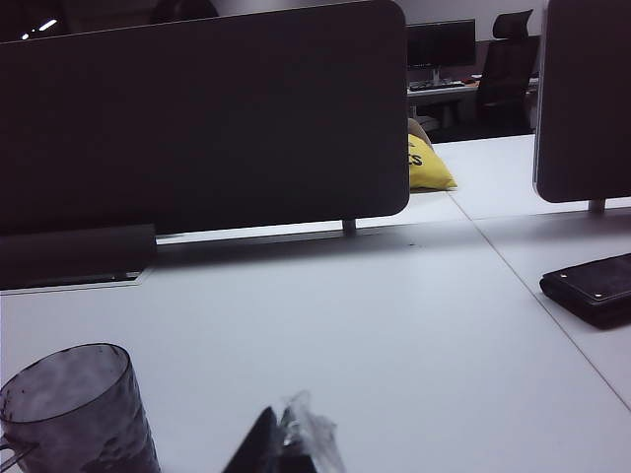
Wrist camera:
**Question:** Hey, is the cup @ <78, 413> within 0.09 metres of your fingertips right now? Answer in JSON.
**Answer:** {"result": false}

